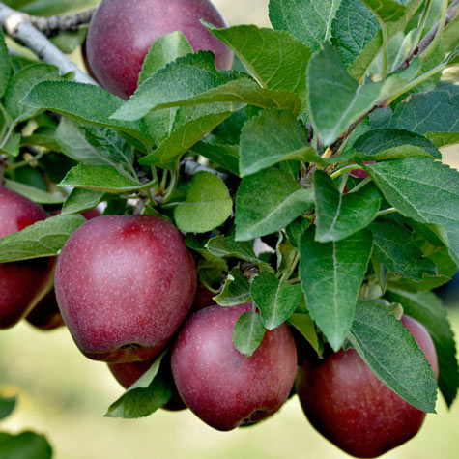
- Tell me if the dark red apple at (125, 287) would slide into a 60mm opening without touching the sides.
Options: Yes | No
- No
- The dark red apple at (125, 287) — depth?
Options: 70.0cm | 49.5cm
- 49.5cm
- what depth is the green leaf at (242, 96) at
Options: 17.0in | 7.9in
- 17.0in
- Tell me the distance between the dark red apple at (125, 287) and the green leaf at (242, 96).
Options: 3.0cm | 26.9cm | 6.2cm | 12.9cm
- 12.9cm
